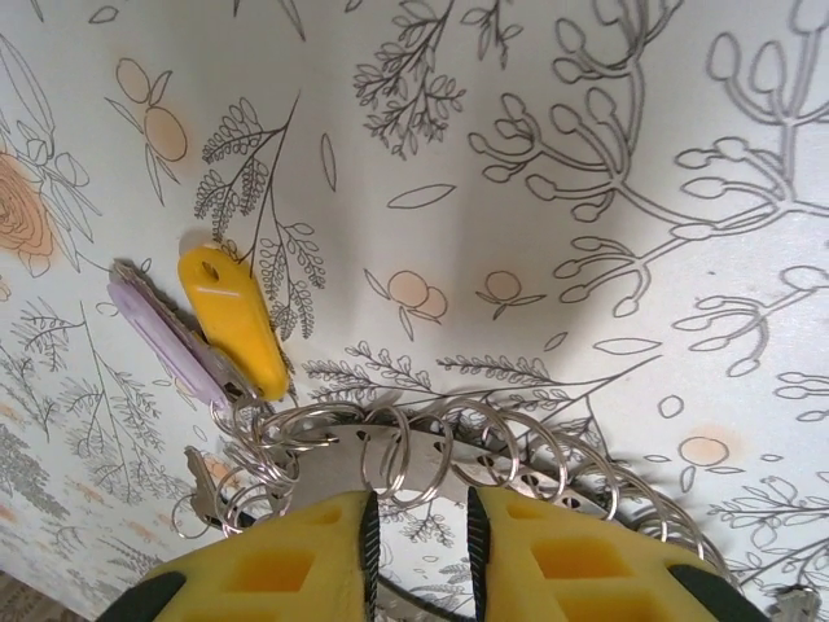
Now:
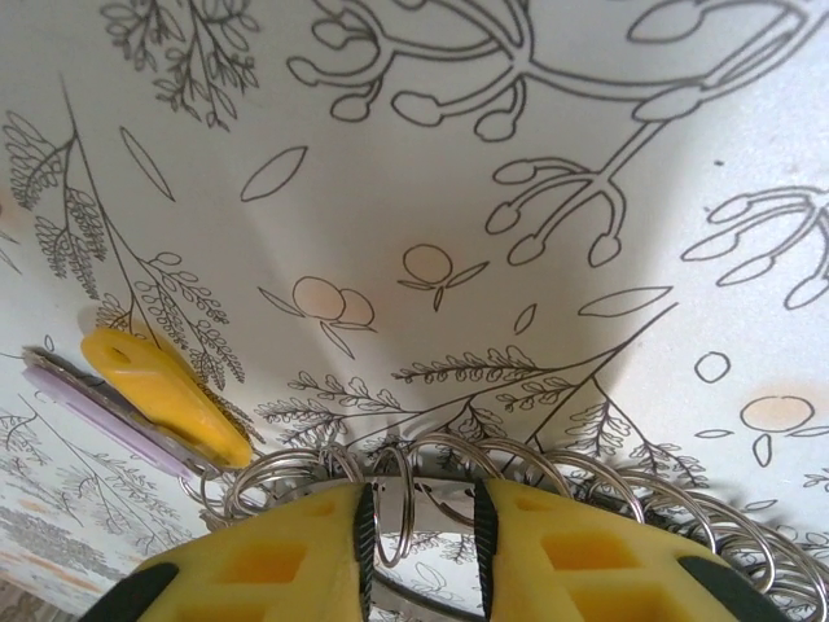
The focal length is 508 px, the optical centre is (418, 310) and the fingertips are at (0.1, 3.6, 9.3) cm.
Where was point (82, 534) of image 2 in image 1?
[40, 450]
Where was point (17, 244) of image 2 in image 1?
[178, 184]
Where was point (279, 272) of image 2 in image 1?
[387, 262]
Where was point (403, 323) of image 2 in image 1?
[464, 323]
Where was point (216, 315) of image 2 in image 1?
[317, 280]
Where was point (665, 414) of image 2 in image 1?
[628, 435]
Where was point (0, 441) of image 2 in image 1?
[25, 339]
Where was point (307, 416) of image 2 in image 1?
[347, 379]
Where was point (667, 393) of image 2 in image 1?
[635, 420]
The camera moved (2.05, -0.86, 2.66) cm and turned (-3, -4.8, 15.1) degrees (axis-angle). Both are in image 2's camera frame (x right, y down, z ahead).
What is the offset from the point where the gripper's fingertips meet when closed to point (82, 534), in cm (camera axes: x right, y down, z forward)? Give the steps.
Same point in image 1: (40, 450)
Lens distortion: small
Without the rotation = (40, 450) rotated by (3, 4.8, -15.1) degrees = (149, 497)
Shift in x = 149 − 82 = 67 px
Pixels from centre = 149 − 418 = -269 px
Depth = (focal length × move right − pixels from centre × move ahead) ÷ shift = (508 × 2.05 − (-269) × 2.66) ÷ 67 = (1041.4 − (-715.54)) ÷ 67 = 1756.94 ÷ 67 = 26.2 cm
Right of the camera ≈ -17.6 cm
Down from the camera ≈ 11.8 cm
From the fingertips = (right, down, depth) − fingertips = (-17.6, 11.8, 26.2) − (0.1, 3.6, 9.3) = (-17.7, 8.2, 16.9) cm
Is that point where the fingertips would close? no
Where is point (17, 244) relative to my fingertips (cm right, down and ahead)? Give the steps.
Same point in image 1: (178, 184)
Lens distortion: small
Without the rotation = (178, 184) rotated by (3, 4.8, -15.1) degrees = (199, 221)
Shift in x = 199 − 17 = 182 px
Pixels from centre = 199 − 418 = -219 px
Depth = (focal length × move right − pixels from centre × move ahead) ÷ shift = (508 × 2.05 − (-219) × 2.66) ÷ 182 = (1041.4 − (-582.54)) ÷ 182 = 1623.94 ÷ 182 = 8.9 cm
Right of the camera = (x − centre x) × depth ÷ focal length = (17 − 418) × 8.9 ÷ 508 = -7.0 cm
Down from the camera = (y − centre y) × depth ÷ focal length = (244 − 310) × 8.9 ÷ 508 = -1.2 cm
From the fingertips = (right, down, depth) − fingertips = (-7.0, -1.2, 8.9) − (0.1, 3.6, 9.3) = (-7.1, -4.8, -0.4) cm
Is that point where the fingertips would close? no
